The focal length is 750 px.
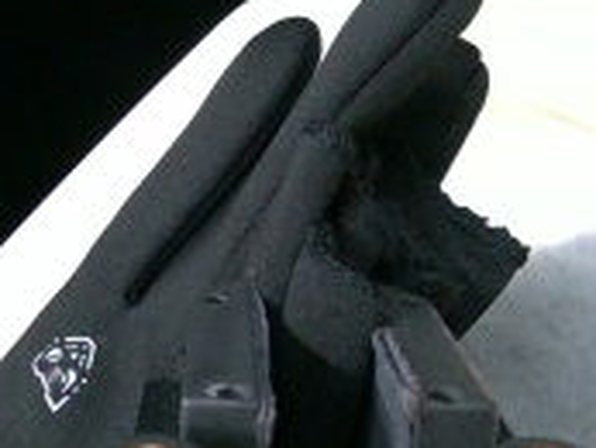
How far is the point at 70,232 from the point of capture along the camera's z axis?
0.26 m

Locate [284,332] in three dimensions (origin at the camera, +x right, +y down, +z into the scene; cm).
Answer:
(-0.2, 1.4, 9.3)

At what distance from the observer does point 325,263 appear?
9.6 cm

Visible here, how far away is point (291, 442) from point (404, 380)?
2.1cm

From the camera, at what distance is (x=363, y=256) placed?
10.5 centimetres

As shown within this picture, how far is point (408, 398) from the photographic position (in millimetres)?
74

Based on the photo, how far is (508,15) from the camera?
344 millimetres

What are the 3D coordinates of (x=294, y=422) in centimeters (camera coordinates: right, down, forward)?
(-0.1, 2.4, 9.0)

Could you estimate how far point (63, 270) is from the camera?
0.27m

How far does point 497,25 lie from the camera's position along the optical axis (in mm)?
344

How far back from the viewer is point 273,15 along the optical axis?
0.859 ft

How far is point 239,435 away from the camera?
0.07m

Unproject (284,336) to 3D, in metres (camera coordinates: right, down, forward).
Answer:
(-0.002, 0.014, 0.093)
